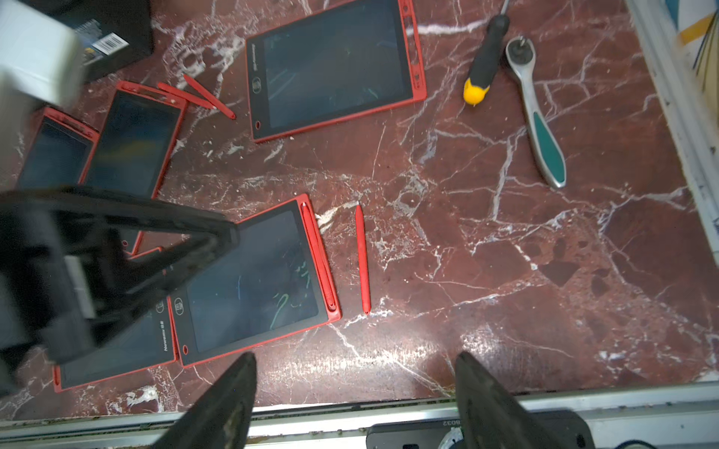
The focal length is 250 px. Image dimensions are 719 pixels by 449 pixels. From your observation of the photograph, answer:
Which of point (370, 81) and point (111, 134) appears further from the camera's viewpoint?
point (111, 134)

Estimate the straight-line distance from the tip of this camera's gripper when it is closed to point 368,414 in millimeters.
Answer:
226

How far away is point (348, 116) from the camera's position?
0.304 meters

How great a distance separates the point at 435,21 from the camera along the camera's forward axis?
29.3 cm

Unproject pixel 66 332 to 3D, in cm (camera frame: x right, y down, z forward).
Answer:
(-12.1, 4.4, 10.6)

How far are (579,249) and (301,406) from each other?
1.083 ft

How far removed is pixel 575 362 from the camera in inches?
9.17

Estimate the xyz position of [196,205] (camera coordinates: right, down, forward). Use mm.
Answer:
(-216, -20, 347)

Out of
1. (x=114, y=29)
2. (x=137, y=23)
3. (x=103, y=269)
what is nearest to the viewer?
(x=103, y=269)

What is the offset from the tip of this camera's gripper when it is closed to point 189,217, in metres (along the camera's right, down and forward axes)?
(-0.091, -0.052, 0.044)

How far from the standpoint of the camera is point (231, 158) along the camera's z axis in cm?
34.1

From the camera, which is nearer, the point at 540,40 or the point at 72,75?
the point at 72,75

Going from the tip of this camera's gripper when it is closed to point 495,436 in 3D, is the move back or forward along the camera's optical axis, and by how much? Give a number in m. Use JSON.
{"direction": "back", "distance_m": 0.026}

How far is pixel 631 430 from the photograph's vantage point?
0.714 feet

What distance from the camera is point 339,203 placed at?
0.300 metres

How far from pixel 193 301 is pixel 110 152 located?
0.263 m

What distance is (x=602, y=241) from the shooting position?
237 millimetres

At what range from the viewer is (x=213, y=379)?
316 millimetres

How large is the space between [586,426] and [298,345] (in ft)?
0.915

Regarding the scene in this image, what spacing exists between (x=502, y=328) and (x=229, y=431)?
255mm

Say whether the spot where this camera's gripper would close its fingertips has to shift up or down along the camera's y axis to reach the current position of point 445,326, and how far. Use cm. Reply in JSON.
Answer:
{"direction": "down", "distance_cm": 5.1}

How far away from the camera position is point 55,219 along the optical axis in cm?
10.0

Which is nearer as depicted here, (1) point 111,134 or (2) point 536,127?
(2) point 536,127

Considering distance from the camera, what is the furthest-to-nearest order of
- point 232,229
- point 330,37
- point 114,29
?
point 114,29 > point 330,37 > point 232,229

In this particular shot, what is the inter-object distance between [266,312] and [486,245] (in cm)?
25.9

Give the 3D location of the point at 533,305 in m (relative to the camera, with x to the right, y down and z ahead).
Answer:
(0.175, 0.076, 0.245)

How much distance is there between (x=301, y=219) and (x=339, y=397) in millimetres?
192
